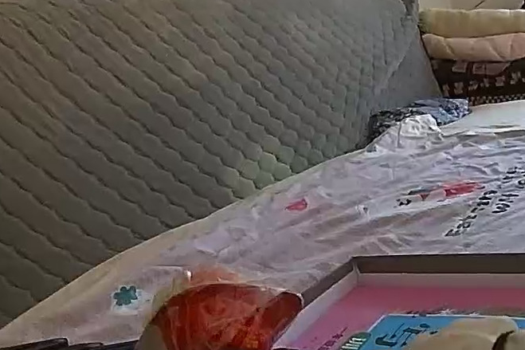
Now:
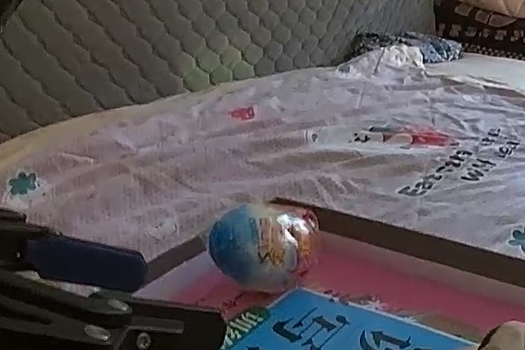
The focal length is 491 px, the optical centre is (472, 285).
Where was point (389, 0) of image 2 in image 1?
[391, 76]
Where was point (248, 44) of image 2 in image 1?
[279, 147]
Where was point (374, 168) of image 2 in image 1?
[420, 222]
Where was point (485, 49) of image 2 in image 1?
[491, 97]
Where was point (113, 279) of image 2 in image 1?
moved
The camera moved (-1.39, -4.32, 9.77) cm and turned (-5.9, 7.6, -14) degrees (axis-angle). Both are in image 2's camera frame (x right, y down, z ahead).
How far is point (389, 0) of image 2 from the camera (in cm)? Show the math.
In image 1: (391, 76)
Lens distortion: too large to triangulate
Depth ~ 135.1 cm
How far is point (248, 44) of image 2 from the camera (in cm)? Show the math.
In image 1: (279, 147)
Lens distortion: too large to triangulate
Depth ~ 88.2 cm
